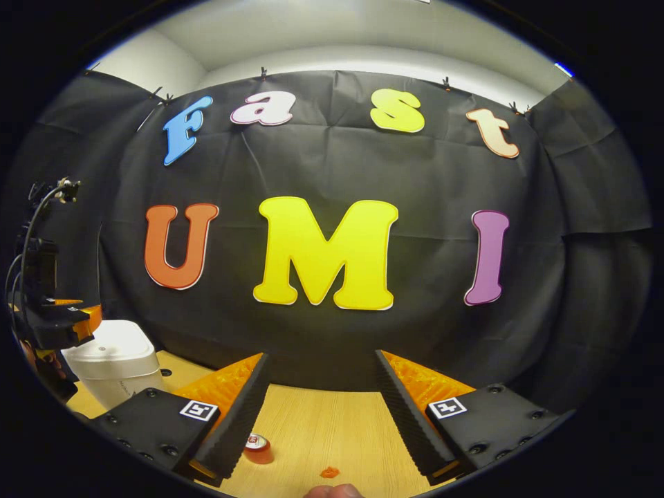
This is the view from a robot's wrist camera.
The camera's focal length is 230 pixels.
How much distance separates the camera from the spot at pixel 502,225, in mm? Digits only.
532
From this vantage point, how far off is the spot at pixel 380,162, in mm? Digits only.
574
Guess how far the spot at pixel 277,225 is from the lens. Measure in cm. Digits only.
55.3
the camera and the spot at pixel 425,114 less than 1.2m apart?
yes
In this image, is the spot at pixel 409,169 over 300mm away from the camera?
yes
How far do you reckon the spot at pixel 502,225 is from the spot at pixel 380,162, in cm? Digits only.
43.8
